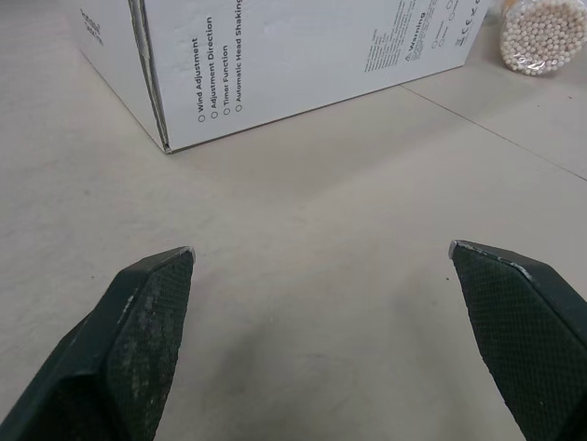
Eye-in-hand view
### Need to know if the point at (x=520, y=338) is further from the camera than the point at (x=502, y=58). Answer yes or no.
no

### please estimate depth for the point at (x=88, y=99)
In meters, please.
0.195 meters

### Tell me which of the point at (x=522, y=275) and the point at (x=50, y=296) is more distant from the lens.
the point at (x=50, y=296)

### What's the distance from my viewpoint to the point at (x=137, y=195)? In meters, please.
0.147 meters

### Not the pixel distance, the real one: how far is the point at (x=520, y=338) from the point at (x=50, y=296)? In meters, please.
0.128 meters

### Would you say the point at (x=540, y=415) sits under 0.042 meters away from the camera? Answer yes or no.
no

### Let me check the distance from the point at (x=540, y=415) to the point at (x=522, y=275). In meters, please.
0.025 meters

